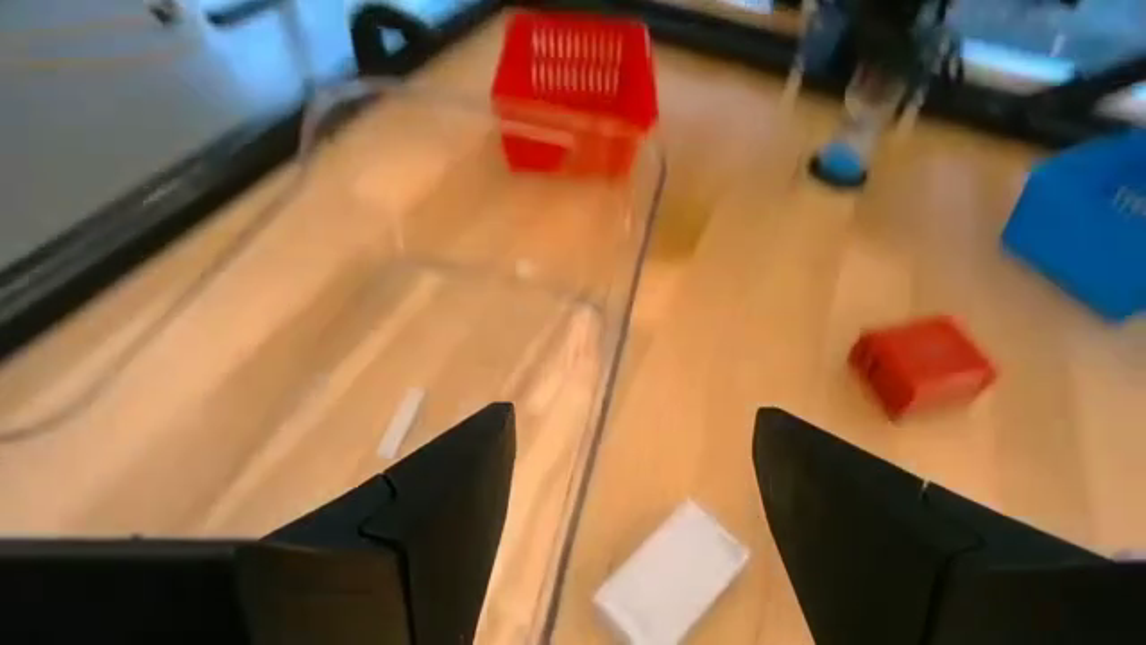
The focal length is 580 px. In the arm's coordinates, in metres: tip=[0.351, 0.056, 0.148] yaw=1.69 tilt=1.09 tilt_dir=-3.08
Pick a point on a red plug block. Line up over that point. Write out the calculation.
Red plug block: pixel (924, 368)
Where the gripper would land: below the picture
Offset right in the picture ≈ 0.182 m
Offset up in the picture ≈ 0.127 m
Picture right, in the arm's axes = (cos(yaw), sin(yaw)) = (cos(1.69), sin(1.69)) = (-0.119, 0.993)
Picture up, in the arm's axes = (-sin(yaw), cos(yaw)) = (-0.993, -0.119)
Move = offset right × picture right + offset up × picture up = 0.182 × (-0.119, 0.993) + 0.127 × (-0.993, -0.119) = (-0.148, 0.166) m
Target = tip + move = (0.351, 0.056) + (-0.148, 0.166) = (0.203, 0.222) m
Length of the move = √((-0.148)² + 0.166²) = 0.222 m
Already lined up (within 0.02 m)? 0.222 ≥ 0.02, so no
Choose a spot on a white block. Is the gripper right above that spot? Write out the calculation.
White block: pixel (658, 593)
Where the gripper would land: below the picture
Offset right in the picture ≈ 0.035 m
Offset up in the picture ≈ 0.017 m
Picture right, in the arm's axes = (cos(yaw), sin(yaw)) = (cos(1.69), sin(1.69)) = (-0.119, 0.993)
Picture up, in the arm's axes = (-sin(yaw), cos(yaw)) = (-0.993, -0.119)
Move = offset right × picture right + offset up × picture up = 0.035 × (-0.119, 0.993) + 0.017 × (-0.993, -0.119) = (-0.021, 0.033) m
Target = tip + move = (0.351, 0.056) + (-0.021, 0.033) = (0.330, 0.089) m
Length of the move = √((-0.021)² + 0.033²) = 0.039 m
Lined up (within 0.02 m)? 0.039 ≥ 0.02, so no
